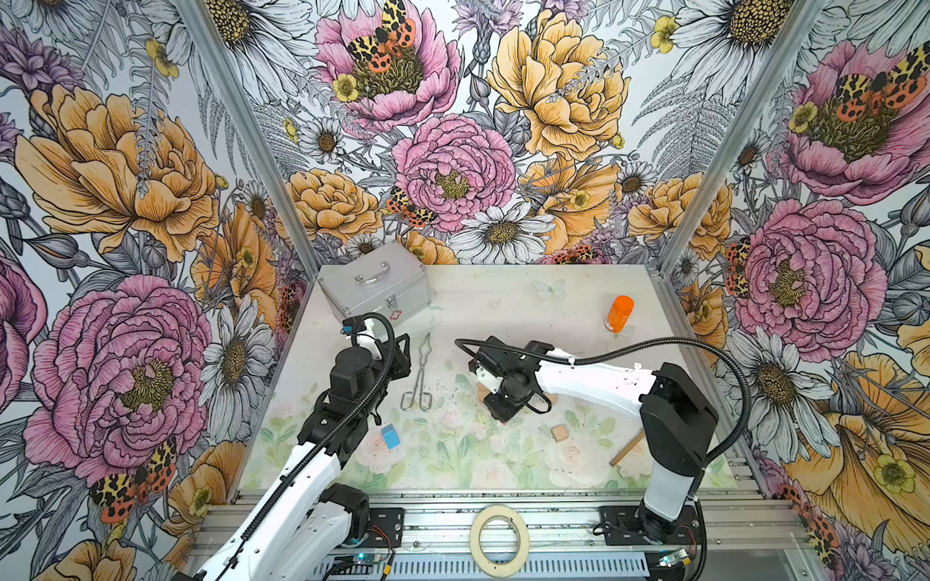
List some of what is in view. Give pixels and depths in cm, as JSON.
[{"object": "orange plastic bottle", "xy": [623, 306], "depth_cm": 101.5}, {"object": "thin wood stick", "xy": [628, 447], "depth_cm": 85.9}, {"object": "metal tongs", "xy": [425, 397], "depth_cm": 93.2}, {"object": "aluminium frame rail", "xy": [399, 522], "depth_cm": 75.3}, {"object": "masking tape roll", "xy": [505, 510], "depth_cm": 74.8}]
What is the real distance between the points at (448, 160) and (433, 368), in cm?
55.5
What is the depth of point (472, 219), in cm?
111.9
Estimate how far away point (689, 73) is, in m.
0.835
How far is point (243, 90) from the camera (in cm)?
83.6
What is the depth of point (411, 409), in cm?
91.5
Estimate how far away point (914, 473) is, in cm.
57.6
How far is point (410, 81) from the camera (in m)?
0.837
